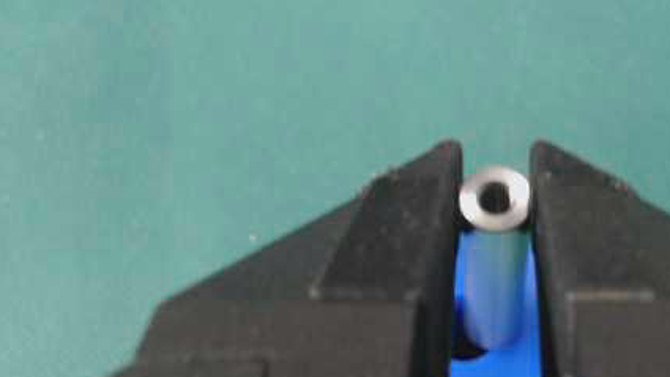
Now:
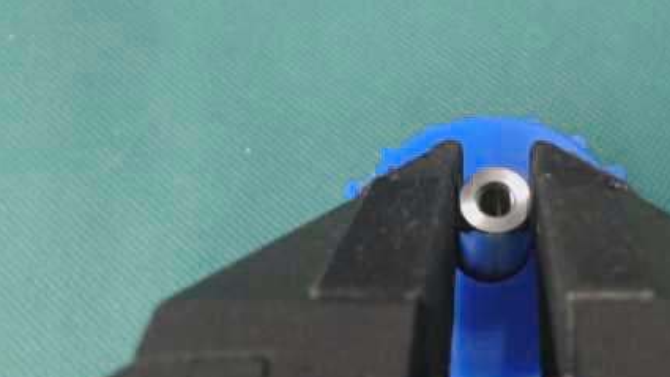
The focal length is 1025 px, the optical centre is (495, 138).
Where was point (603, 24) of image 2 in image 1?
[569, 120]
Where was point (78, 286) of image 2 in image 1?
[101, 363]
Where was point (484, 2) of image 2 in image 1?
[463, 101]
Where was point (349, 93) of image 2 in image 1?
[342, 185]
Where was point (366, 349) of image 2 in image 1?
on the gripper
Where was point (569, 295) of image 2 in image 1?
on the gripper
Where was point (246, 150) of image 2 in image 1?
[251, 238]
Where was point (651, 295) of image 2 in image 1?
on the gripper
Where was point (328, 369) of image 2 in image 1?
on the gripper
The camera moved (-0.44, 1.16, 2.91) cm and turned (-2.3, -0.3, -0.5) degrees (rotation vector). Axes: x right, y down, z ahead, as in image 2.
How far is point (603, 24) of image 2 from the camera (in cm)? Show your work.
Match in image 1: (569, 120)
Lens distortion: small
With the camera's turn undone = (569, 120) rotated by (2.3, 0.3, 0.5) degrees = (575, 79)
Shift in y = 79 - 24 = 55 px
Pixels from centre = 79 - 138 = -59 px
Depth = (focal length * move down - pixels from centre * move ahead) / shift = (1025 * 1.16 - (-59) * 2.91) / 55 = (1189 - (-171.69)) / 55 = 1360.69 / 55 = 24.7 cm
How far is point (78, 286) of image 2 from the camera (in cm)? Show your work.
Match in image 1: (101, 363)
Lens distortion: small
With the camera's turn undone = (101, 363) rotated by (2.3, 0.3, 0.5) degrees = (108, 316)
Shift in x = 108 - 78 = 30 px
Pixels from centre = 108 - 495 = -387 px
Depth = (focal length * move right - pixels from centre * move ahead) / shift = (1025 * (-0.44) - (-387) * 2.91) / 30 = (-451 - (-1126.17)) / 30 = 675.17 / 30 = 22.5 cm
